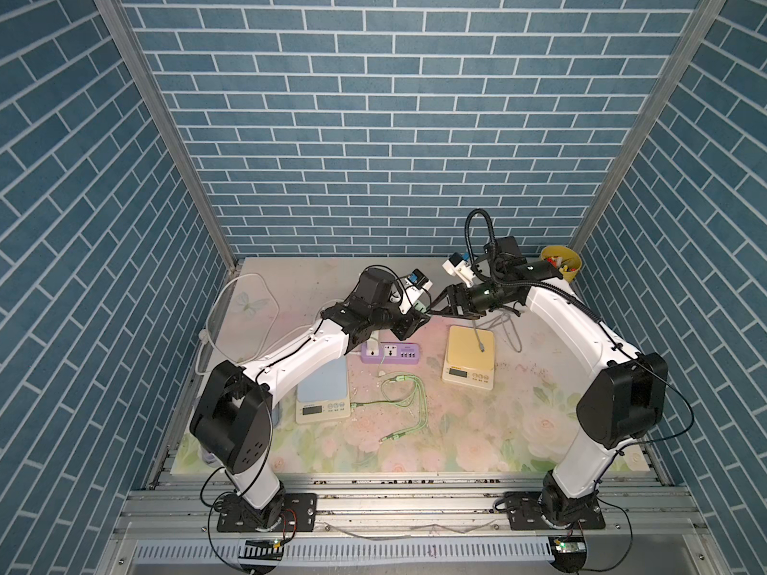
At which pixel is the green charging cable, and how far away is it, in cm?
(417, 384), 93.2 cm
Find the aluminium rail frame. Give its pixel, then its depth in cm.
(366, 523), 74.3 cm
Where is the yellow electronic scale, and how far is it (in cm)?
(465, 363), 99.4 cm
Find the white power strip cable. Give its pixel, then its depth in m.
(198, 352), 1.026 m
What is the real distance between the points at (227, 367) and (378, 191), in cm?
73.5
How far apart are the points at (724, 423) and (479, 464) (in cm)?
48.7
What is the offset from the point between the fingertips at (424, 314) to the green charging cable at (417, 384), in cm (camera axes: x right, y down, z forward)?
-0.8, 19.1, 9.6
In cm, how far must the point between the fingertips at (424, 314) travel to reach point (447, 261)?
13.6
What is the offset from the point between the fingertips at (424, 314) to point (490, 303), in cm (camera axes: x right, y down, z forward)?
12.5, -3.0, -11.3
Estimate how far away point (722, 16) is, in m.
0.709
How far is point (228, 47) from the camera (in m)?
0.774
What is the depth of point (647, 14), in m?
0.735
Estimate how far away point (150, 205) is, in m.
0.848
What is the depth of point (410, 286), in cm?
72.6
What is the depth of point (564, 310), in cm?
55.6
